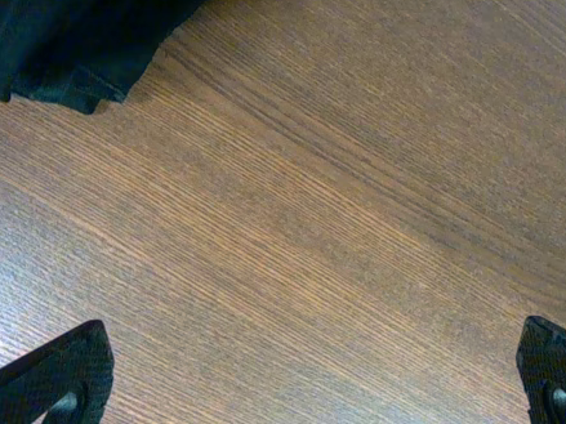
What translation of the gripper, in its own frame, lands the fingertips on the dark cloth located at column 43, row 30?
A. left by 11.5 cm; up by 5.7 cm; forward by 11.6 cm
B. left by 11.5 cm; down by 5.7 cm; forward by 11.6 cm
C. right by 11.5 cm; down by 5.7 cm; forward by 11.6 cm
D. right by 11.5 cm; up by 5.7 cm; forward by 11.6 cm
A
